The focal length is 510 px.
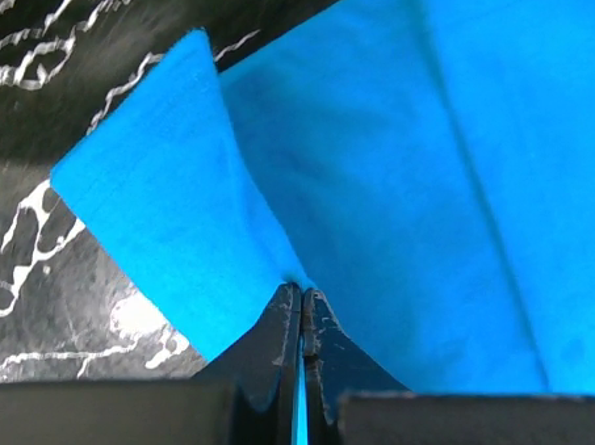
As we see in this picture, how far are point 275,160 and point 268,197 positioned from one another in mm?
15

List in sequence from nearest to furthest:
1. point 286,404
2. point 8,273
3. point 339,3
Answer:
point 286,404 → point 339,3 → point 8,273

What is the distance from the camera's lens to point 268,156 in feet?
0.654

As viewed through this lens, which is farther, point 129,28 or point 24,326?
point 24,326

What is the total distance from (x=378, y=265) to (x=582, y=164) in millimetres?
89

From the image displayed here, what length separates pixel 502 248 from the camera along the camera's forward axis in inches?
8.13

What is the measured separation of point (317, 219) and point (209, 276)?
5.2cm

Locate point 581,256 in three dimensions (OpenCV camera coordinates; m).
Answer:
(0.116, 0.014, 0.205)

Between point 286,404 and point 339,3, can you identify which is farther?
point 339,3

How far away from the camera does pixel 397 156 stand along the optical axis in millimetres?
200

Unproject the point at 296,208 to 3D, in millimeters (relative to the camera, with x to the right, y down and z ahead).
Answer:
(0, -6, 203)

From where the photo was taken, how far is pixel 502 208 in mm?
202

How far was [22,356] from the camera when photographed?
22.3cm

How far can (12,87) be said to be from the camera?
20.0cm

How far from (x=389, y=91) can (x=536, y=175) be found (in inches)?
2.63

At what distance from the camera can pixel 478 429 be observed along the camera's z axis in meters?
0.032

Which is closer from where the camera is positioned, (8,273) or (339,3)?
(339,3)

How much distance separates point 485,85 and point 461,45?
0.018 meters

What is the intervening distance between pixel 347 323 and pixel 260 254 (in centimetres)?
7.2

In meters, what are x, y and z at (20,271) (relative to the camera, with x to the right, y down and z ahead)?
(-0.116, 0.020, 0.215)

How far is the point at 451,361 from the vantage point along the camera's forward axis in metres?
0.217

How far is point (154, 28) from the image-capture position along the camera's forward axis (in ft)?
0.639

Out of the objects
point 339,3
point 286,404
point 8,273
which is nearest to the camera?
point 286,404
